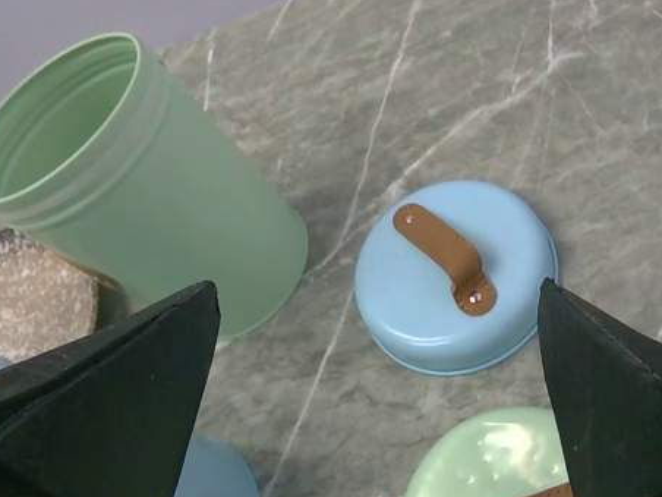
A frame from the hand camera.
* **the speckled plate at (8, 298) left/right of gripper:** Left.
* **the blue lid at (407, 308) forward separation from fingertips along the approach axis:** 7.4cm.
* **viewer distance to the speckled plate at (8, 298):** 45.7cm.
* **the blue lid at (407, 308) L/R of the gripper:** Right.
